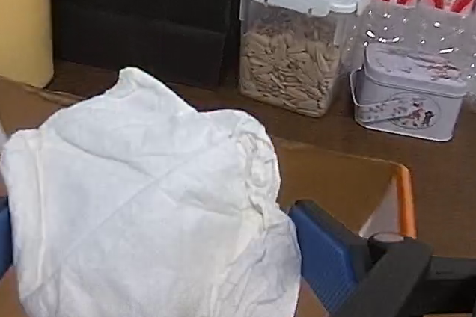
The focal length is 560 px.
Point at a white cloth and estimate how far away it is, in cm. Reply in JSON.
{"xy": [152, 237], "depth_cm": 12.2}
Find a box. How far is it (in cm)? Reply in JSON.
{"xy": [406, 92], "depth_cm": 49.6}
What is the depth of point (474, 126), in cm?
53.3
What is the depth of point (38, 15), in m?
0.526
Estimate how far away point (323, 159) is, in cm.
36.1
